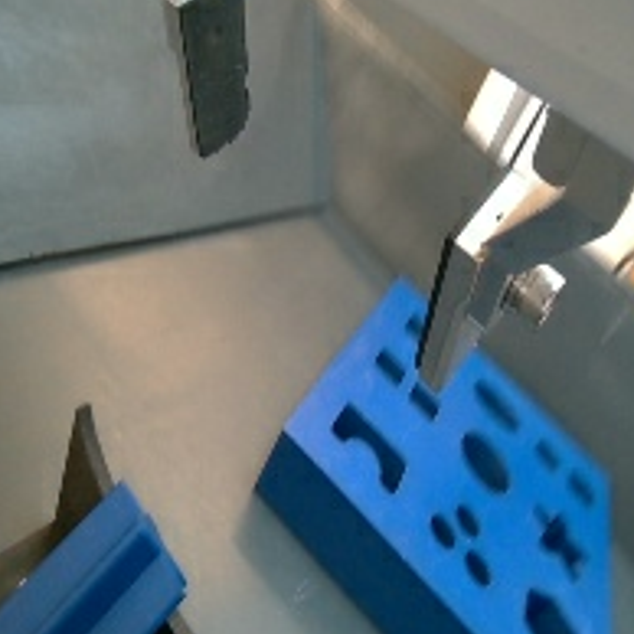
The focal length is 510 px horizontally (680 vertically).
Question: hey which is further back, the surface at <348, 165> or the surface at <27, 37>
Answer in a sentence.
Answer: That would be the surface at <348, 165>.

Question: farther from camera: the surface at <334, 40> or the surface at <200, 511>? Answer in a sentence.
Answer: The farther one is the surface at <334, 40>.

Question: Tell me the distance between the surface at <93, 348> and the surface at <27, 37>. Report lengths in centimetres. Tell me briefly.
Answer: 17.5 centimetres or so.

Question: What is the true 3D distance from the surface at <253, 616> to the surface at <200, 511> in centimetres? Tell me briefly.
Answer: Roughly 5.7 centimetres in a straight line.

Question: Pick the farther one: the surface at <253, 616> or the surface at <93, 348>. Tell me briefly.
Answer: Probably the surface at <93, 348>.

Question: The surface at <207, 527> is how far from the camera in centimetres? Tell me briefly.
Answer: 30.5 centimetres from the camera.

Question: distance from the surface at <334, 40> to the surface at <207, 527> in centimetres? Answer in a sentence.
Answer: It comes to 47.5 centimetres.

